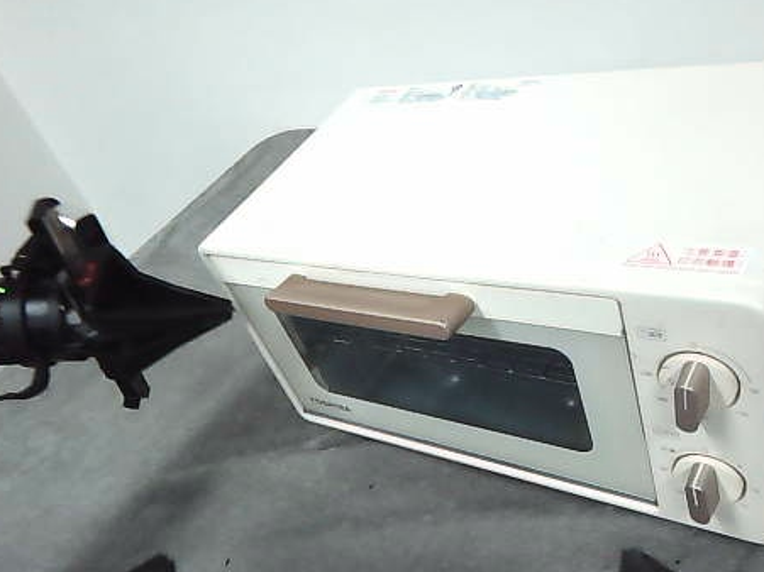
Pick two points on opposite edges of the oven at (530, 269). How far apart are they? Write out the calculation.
Real size ≈ 27.0 cm
Edges: (477, 465), (583, 75)
Size in the image = √((583 - 477)² + (465 - 75)²) = 404 px
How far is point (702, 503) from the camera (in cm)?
39.7
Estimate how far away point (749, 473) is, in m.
0.387
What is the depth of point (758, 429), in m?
0.361
